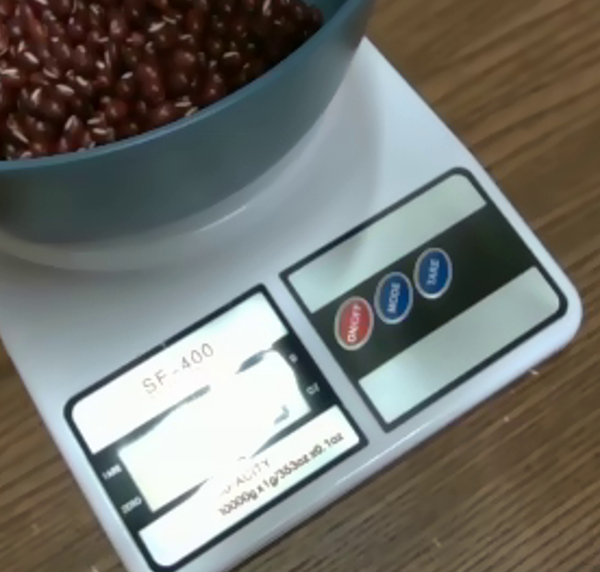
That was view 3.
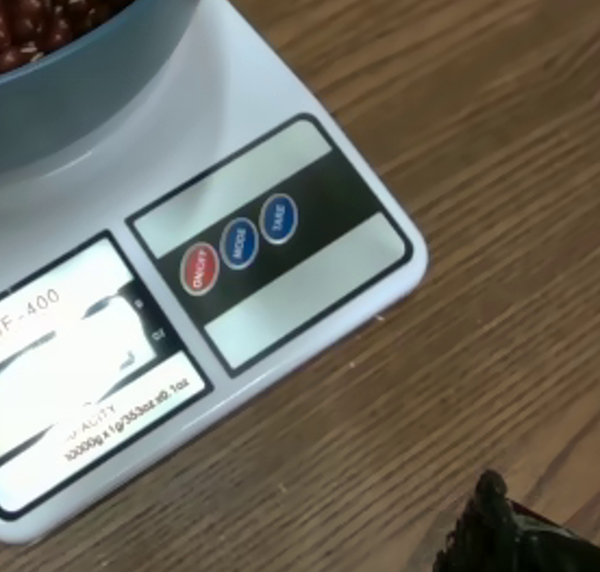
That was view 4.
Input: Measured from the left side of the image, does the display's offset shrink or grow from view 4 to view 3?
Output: grow
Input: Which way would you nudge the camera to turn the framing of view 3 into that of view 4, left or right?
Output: right
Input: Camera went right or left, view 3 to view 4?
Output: right
